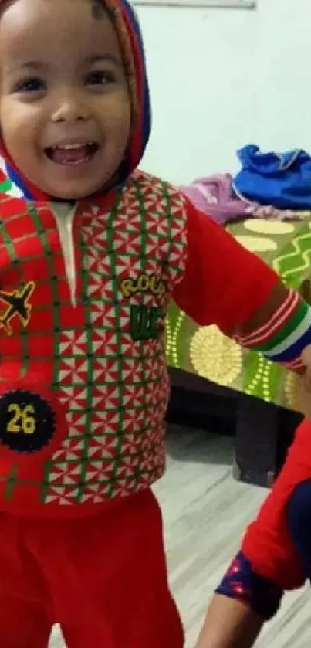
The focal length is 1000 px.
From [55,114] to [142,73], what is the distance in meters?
0.09

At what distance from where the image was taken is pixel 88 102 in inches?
30.2

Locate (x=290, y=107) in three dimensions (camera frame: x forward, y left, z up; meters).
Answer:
(1.92, -0.26, 0.41)

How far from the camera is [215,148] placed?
6.58ft

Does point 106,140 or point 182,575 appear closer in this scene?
point 106,140

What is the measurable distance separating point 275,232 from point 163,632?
0.90 metres

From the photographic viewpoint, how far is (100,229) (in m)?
0.81

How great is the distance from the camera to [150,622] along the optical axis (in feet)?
2.77

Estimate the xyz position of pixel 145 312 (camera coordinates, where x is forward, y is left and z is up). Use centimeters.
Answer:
(82, 1, 1)

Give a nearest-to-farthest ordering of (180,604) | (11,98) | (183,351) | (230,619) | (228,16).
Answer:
1. (11,98)
2. (230,619)
3. (180,604)
4. (183,351)
5. (228,16)

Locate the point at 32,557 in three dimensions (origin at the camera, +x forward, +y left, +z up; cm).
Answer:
(84, 10, -20)

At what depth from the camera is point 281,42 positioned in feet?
6.20

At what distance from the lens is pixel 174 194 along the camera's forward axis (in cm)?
85

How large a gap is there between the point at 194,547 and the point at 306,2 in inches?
40.7

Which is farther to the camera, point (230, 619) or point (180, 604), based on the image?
point (180, 604)

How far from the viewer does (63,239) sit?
794 millimetres

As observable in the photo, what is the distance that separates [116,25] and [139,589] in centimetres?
46

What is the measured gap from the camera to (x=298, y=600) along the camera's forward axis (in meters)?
1.31

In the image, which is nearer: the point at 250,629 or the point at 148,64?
the point at 250,629

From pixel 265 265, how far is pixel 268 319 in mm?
50

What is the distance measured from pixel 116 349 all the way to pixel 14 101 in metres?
0.21

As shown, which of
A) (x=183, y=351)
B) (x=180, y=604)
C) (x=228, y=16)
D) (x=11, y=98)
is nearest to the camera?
(x=11, y=98)

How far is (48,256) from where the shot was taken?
2.59 ft
